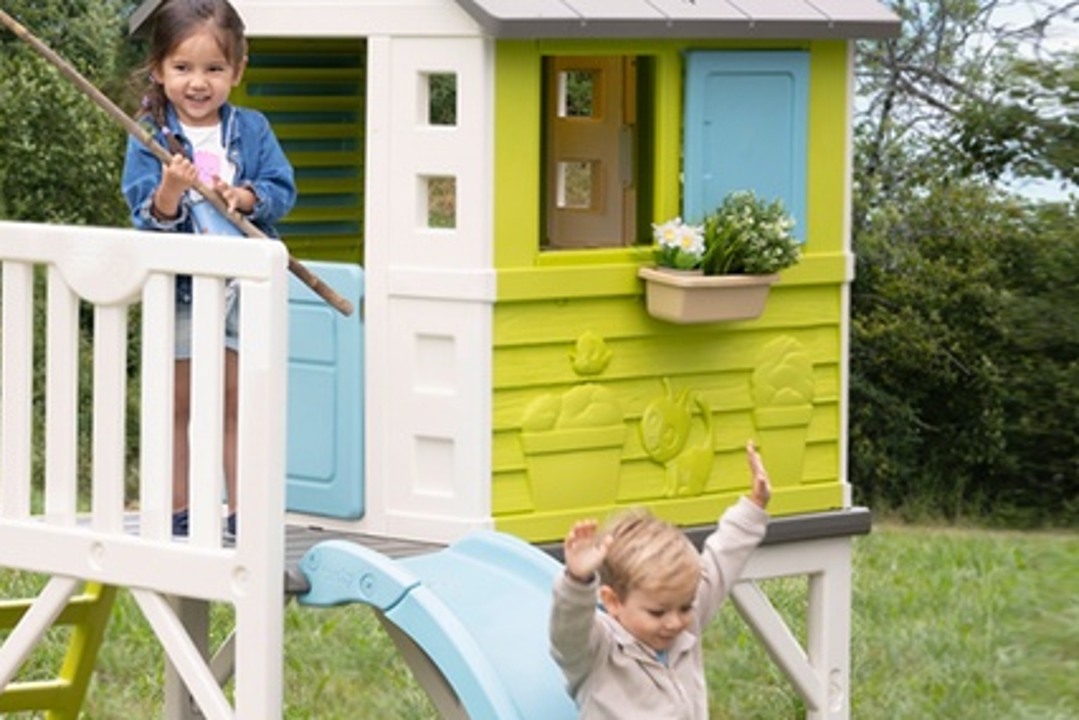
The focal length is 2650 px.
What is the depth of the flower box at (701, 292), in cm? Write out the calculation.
Edges: (639, 272), (779, 280)
True span ≈ 30.9 cm
Span in the image = √((779 − 639)² + (280 − 272)²) = 140 px
Depth = focal length × true span ÷ span in the image = 2650 × 30.9 ÷ 140 = 584.9 cm
